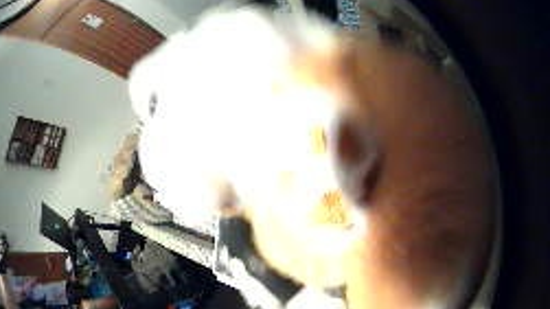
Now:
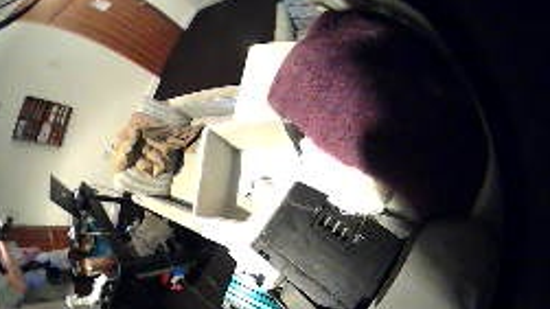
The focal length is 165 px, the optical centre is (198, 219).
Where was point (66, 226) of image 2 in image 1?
[64, 254]
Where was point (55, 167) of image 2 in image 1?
[50, 192]
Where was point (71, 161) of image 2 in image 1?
[66, 184]
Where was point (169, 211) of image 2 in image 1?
[171, 241]
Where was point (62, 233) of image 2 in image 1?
[60, 261]
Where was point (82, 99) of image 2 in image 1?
[78, 119]
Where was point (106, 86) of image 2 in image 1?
[100, 106]
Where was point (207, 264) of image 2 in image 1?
[214, 291]
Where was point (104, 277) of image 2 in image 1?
out of view
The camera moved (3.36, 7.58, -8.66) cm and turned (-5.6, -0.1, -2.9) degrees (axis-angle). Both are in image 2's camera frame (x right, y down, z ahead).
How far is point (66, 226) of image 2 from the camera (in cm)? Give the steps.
Same point in image 1: (64, 254)
Lens distortion: too large to triangulate
Depth ≈ 188.0 cm
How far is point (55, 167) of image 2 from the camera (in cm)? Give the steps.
Same point in image 1: (50, 192)
Lens distortion: too large to triangulate
Depth ≈ 168.2 cm
